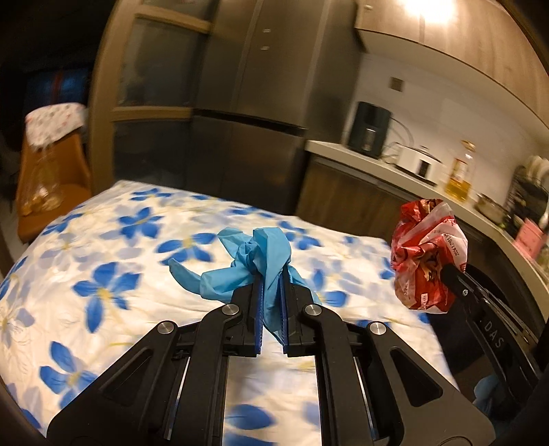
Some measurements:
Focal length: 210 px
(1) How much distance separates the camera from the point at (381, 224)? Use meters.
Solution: Its depth is about 0.820 m.
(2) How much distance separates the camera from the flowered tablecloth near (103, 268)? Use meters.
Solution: Its depth is about 0.212 m.
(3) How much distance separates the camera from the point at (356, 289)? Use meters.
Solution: Its depth is about 0.317 m.
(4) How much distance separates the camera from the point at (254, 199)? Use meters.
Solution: Its depth is about 0.991 m.
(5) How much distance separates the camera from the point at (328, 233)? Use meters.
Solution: Its depth is about 0.500 m.
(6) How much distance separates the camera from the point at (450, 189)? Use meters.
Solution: Its depth is about 0.847 m.
